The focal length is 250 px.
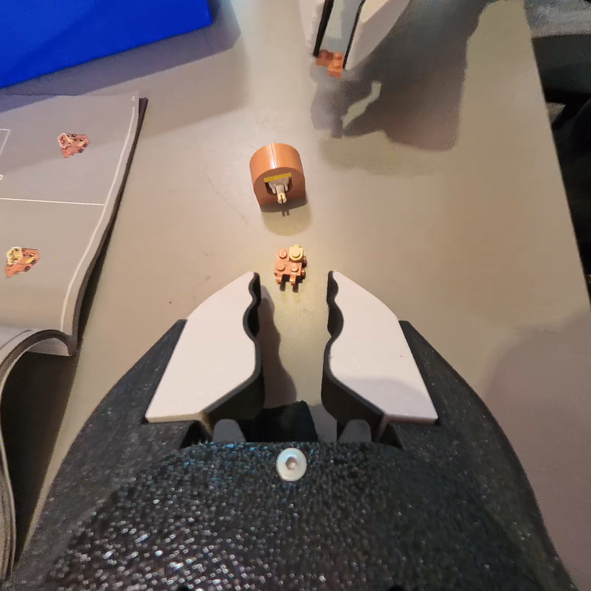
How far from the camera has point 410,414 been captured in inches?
2.43

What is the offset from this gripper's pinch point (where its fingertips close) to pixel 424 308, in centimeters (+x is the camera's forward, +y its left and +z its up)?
(0.4, -7.7, -1.9)

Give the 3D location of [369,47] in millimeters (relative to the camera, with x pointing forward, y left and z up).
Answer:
(133, -40, 133)

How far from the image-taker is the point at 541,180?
160 millimetres

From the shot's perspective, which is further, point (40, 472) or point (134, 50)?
point (134, 50)

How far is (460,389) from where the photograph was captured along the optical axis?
68 millimetres

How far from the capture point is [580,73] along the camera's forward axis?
11.01 inches

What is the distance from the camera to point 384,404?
0.064 meters

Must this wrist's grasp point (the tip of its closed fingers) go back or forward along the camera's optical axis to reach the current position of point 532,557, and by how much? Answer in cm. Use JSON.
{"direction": "back", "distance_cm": 10.2}

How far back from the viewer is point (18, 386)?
0.149 m

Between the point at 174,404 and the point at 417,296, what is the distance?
137 millimetres

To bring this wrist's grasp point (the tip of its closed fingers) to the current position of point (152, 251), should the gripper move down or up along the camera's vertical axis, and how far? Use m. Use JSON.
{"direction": "up", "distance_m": 0.019}

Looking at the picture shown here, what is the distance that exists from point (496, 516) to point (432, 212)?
0.157 m

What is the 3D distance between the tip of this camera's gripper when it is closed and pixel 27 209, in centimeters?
19.6

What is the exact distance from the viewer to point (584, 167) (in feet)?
0.585

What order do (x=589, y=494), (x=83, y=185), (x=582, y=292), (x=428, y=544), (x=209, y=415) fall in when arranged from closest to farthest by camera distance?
(x=428, y=544) → (x=209, y=415) → (x=589, y=494) → (x=582, y=292) → (x=83, y=185)

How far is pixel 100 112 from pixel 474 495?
29.5 cm

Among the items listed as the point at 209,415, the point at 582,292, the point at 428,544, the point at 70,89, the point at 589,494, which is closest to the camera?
the point at 428,544

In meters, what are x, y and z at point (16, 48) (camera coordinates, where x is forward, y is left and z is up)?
(0.186, 0.209, 0.185)

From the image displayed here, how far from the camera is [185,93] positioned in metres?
0.194

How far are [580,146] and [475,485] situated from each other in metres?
0.268

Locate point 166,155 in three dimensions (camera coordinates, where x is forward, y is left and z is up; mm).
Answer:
(182, 94, 103)

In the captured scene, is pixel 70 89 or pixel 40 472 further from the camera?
pixel 70 89

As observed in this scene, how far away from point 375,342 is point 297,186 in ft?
0.374

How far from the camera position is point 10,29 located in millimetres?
176

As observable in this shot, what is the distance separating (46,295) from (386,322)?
0.198 metres
